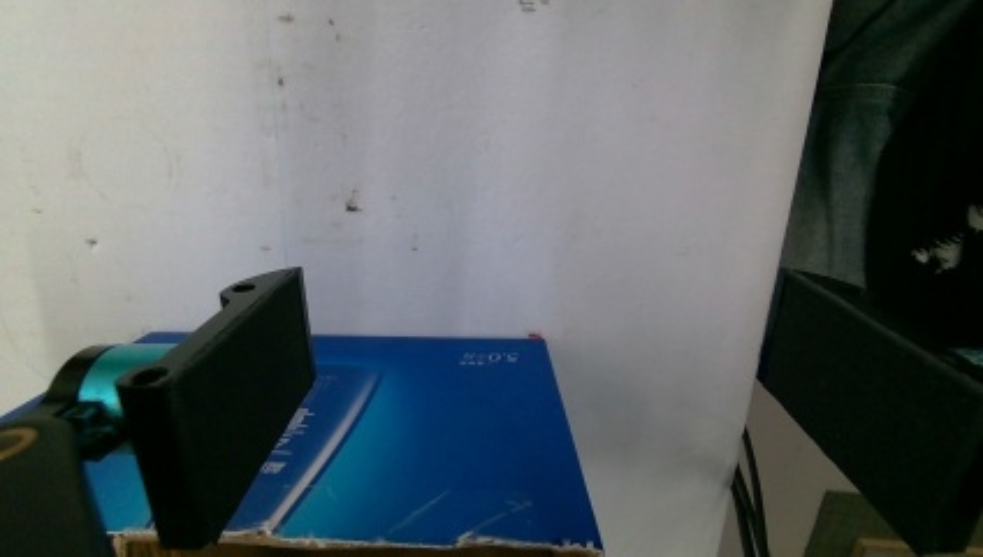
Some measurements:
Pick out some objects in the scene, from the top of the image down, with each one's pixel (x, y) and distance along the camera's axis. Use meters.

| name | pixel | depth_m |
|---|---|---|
| dark fabric clothing | [891, 179] | 0.394 |
| blue cardboard box | [399, 444] | 0.211 |
| black cable | [759, 502] | 0.342 |
| black cable | [740, 509] | 0.347 |
| black cable | [750, 511] | 0.343 |

